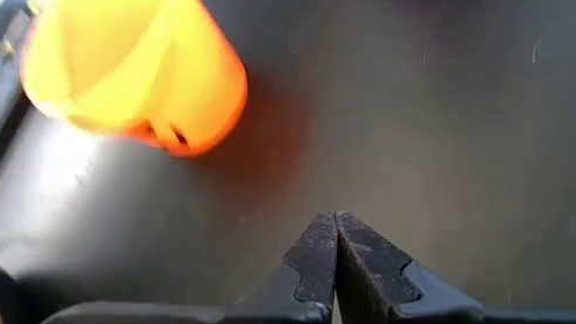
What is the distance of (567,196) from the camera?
0.21 metres

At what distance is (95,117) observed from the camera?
9.64 inches

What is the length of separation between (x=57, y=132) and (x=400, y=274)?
49.3cm

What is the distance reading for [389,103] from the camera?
0.916 ft

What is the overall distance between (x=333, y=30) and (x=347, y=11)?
0.02 m

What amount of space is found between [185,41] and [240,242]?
0.497 feet

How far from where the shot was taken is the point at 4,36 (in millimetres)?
2785

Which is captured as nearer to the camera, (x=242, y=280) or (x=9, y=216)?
(x=242, y=280)

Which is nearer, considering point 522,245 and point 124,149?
point 522,245

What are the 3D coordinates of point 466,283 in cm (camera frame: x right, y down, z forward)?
(10.3, 7.0, 21.7)

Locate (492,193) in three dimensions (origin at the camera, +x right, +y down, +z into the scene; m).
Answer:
(0.124, 0.019, 0.228)

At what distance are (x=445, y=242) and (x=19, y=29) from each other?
11.177 ft

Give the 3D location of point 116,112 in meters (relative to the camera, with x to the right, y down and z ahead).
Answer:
(-0.112, -0.033, 0.244)

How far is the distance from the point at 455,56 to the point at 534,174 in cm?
10.0

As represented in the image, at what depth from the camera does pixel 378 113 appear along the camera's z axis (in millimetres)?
280

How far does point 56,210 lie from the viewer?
39.9 cm

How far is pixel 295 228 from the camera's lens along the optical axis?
274mm

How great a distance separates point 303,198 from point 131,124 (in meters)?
0.13

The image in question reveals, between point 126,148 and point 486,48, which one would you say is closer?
point 486,48

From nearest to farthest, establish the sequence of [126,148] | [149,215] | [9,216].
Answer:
[149,215], [126,148], [9,216]

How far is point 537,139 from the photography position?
0.749 ft

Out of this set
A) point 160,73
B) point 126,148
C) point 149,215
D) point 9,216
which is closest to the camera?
point 160,73

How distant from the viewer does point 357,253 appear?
76 millimetres
